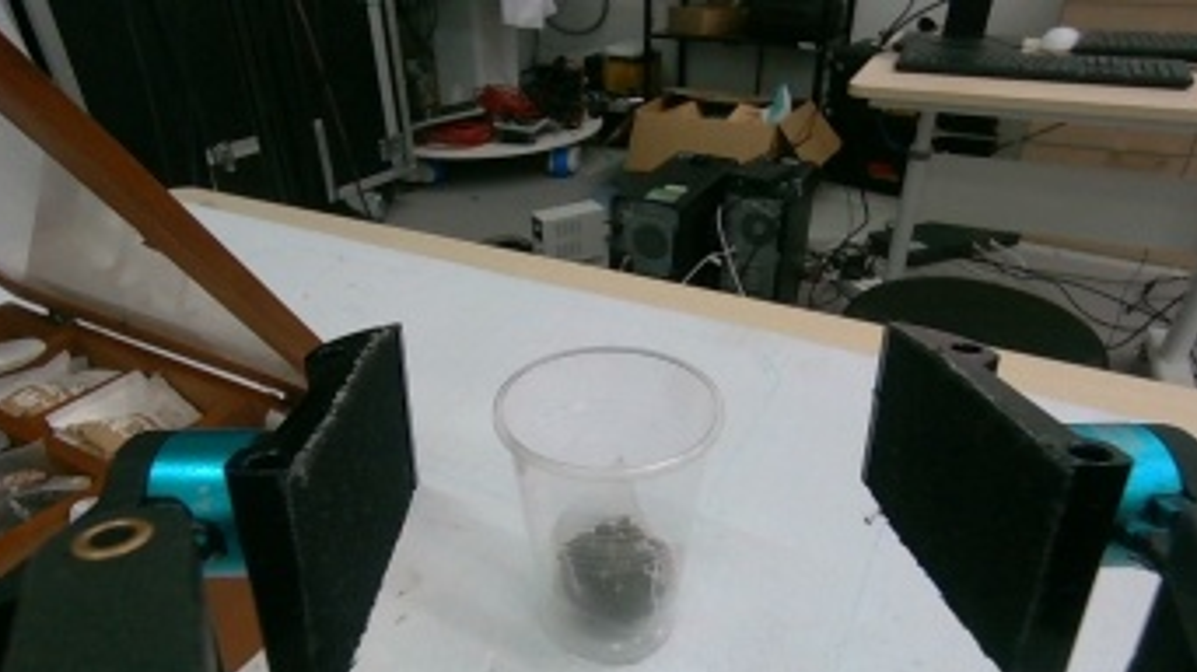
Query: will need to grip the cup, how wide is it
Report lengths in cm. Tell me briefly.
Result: 5 cm or so.
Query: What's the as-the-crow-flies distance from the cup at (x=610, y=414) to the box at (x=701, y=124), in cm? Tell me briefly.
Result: Around 247 cm.
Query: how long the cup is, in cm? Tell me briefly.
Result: Looks like 10 cm.
